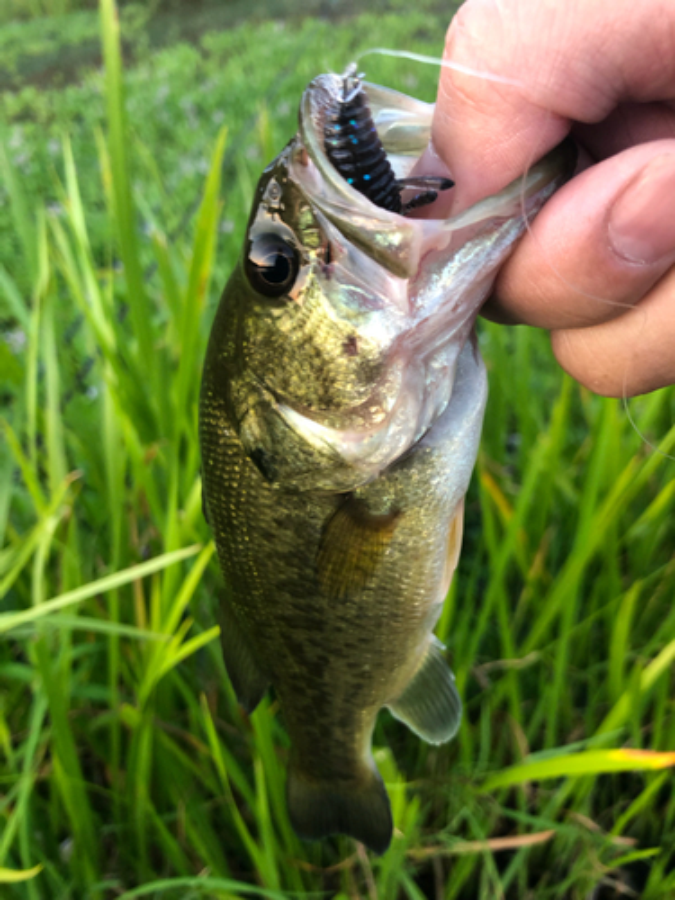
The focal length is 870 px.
What does the fish measure across? A rough figure will do. Reply in plain English.
=> The fish has a width of 6 centimeters.
In three-dimensional space, how far apart are the black soft plastic lure located at column 369, row 153 and the fish located at column 351, row 449? A rough figure will do. Reply in plain English.
=> The black soft plastic lure located at column 369, row 153 and the fish located at column 351, row 449 sit about 6 centimeters from each other.
the black soft plastic lure how wide
A rough figure will do. Reply in plain English.
=> The black soft plastic lure is approximately 1 centimeter in width.
